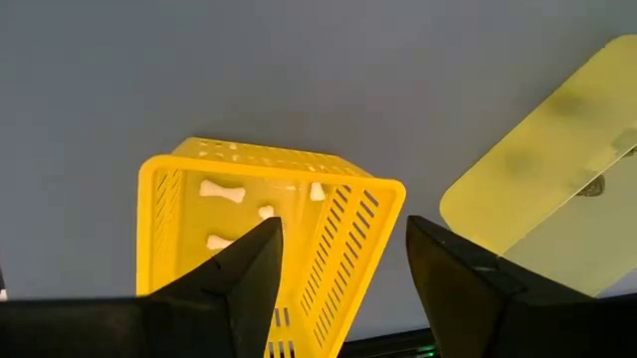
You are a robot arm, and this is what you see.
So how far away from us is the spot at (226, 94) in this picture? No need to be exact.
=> Depth: 17 cm.
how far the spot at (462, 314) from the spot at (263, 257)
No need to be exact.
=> Approximately 5 cm.
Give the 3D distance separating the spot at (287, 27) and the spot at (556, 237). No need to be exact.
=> roughly 27 cm
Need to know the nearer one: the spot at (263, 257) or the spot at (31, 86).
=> That would be the spot at (263, 257).
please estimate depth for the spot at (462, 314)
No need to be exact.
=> Roughly 7 cm.
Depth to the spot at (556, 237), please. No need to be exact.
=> I'd say 27 cm.
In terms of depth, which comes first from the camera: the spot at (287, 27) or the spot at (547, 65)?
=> I'd say the spot at (287, 27).
